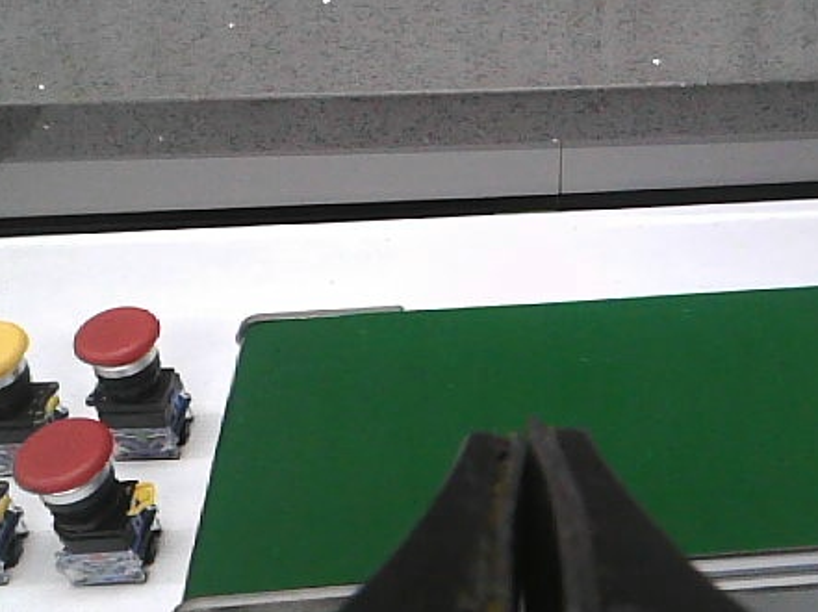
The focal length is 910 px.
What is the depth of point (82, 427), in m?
0.38
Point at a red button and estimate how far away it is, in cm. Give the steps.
Pixel: (65, 453)
Endpoints: (17, 457), (110, 457)
Size in the image = 110 − 17 = 93 px
Actual size ≈ 3.6 cm
Distance from the camera = focal length × actual size / size in the image = 910 × 3.6 / 93 = 35.2 cm
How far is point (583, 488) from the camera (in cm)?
9.9
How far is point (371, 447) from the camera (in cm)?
37.9
